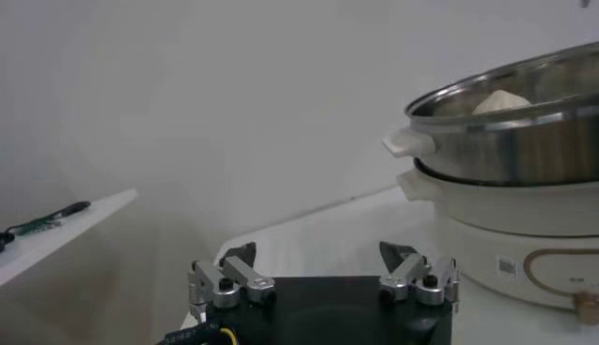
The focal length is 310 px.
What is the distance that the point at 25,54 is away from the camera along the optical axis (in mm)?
672

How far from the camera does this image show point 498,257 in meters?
0.316

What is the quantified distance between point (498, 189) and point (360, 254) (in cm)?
27.8

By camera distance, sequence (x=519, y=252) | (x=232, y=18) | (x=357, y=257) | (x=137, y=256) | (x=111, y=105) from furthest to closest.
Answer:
(x=137, y=256) → (x=111, y=105) → (x=232, y=18) → (x=357, y=257) → (x=519, y=252)

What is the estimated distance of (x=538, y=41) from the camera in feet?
2.116

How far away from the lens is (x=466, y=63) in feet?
2.168

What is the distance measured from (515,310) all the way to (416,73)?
503mm

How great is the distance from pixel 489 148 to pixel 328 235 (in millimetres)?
390

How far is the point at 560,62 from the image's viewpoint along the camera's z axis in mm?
429

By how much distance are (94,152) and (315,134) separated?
530 millimetres

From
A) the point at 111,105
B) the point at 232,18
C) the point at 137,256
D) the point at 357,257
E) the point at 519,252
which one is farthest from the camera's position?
the point at 137,256

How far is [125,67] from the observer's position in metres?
0.677

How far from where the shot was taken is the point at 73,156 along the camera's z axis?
73.8 cm

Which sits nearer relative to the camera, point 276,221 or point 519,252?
point 519,252

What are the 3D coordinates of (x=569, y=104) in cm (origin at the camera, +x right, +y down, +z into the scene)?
(21.0, -5.7, 23.8)

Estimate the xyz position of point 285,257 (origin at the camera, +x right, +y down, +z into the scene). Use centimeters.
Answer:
(-2.7, 15.4, 59.8)

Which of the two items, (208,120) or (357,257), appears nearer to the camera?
(357,257)

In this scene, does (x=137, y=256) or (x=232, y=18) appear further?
(x=137, y=256)

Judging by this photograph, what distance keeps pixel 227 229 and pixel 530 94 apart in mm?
673

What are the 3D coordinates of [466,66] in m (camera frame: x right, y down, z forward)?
(0.361, -0.240, 0.663)

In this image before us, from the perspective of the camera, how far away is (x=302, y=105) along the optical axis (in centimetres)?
69.4

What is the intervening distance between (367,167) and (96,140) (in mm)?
644

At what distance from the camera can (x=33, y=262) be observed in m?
0.416
